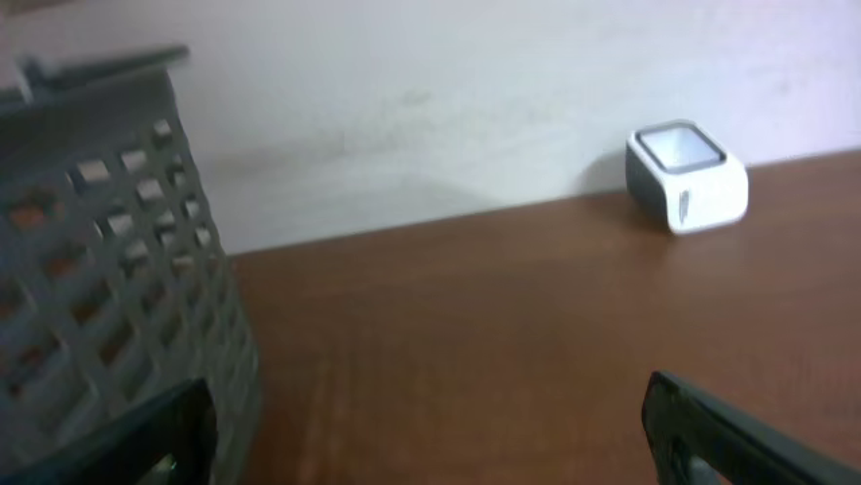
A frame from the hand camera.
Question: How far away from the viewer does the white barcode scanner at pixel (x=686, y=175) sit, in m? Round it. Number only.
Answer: 0.46

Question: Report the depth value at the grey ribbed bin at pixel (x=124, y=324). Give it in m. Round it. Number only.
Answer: 0.21

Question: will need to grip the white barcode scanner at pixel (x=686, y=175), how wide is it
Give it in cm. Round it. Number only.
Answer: 10

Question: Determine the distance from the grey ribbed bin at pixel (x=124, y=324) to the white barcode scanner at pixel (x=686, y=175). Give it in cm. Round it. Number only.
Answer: 50

